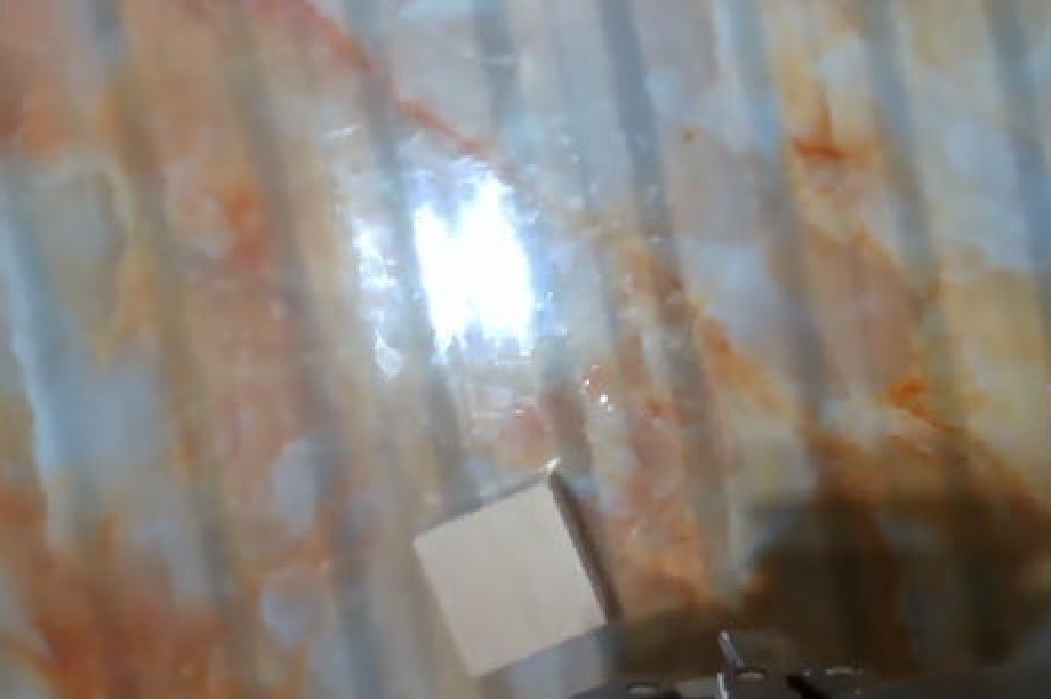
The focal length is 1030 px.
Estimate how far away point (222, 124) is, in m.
0.38
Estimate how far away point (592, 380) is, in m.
0.38
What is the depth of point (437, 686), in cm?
38.3
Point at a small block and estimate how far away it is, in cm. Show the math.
Position in the image: (512, 585)
Endpoints: (482, 509), (541, 650)
Apparent size = √((541 - 482)² + (650 - 509)²) = 153 px
Physical size ≈ 4.9 cm
Depth = focal length · physical size / apparent size = 1030 · 4.9 / 153 = 33.0 cm
